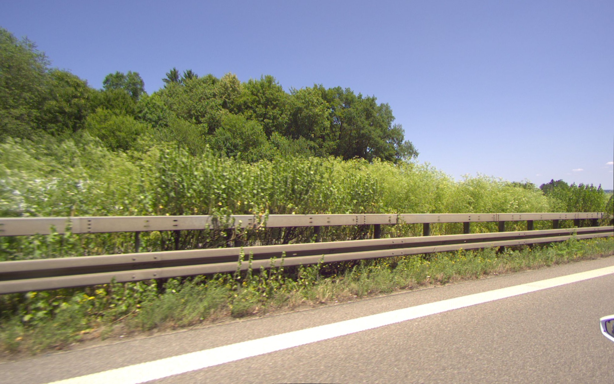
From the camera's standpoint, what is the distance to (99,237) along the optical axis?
15.0ft

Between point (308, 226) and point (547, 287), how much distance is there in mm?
4147

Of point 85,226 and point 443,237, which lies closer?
point 85,226

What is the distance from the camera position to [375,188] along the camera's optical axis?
5.78m

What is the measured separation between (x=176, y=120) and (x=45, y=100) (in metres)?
14.7

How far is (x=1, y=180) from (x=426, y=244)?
6347 millimetres

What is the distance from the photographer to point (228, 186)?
14.8 feet

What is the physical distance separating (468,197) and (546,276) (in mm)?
2327

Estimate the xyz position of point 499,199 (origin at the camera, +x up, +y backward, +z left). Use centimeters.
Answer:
(-13, -827, -501)

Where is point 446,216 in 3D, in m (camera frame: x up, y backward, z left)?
(-0.45, -6.58, -2.87)

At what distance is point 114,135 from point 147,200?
3123 centimetres

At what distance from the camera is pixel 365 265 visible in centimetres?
530

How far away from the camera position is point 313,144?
44.2 m

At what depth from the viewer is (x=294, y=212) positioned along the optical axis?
4.97 metres

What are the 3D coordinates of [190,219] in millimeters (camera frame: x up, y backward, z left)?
(-317, -4087, 1544)

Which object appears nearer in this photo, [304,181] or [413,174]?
[304,181]

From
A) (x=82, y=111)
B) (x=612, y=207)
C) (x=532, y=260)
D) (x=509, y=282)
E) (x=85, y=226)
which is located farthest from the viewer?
(x=82, y=111)

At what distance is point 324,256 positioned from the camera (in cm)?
486

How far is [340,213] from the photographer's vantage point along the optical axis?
5263 mm

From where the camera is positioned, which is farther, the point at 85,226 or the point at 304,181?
the point at 304,181

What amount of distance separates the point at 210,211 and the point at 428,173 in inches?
200

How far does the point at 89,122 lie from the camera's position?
2897 cm

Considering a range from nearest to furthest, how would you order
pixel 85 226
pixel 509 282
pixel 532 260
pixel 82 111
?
pixel 85 226 < pixel 509 282 < pixel 532 260 < pixel 82 111
